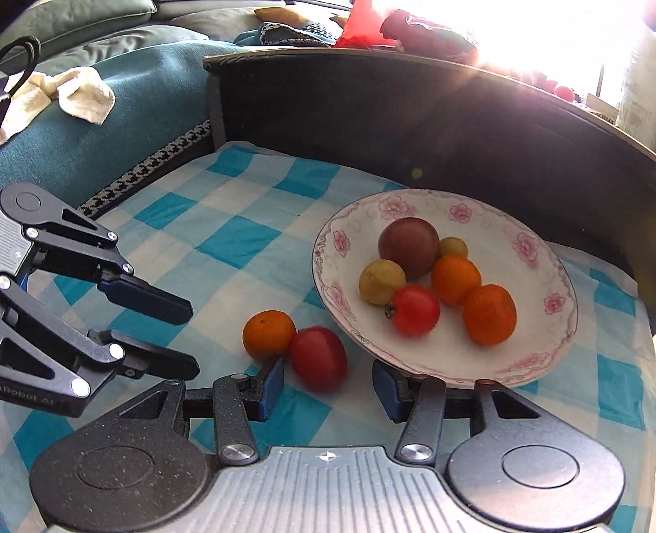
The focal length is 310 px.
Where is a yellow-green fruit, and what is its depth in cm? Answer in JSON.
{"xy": [383, 276], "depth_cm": 17.6}
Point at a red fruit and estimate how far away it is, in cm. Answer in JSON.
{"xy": [317, 354], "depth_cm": 14.7}
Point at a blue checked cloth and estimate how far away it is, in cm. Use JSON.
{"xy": [224, 232], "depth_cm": 25.5}
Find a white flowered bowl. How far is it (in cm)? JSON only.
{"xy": [511, 258], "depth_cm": 20.7}
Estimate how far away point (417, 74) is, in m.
0.204
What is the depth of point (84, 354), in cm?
9.0
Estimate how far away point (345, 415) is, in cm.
14.8
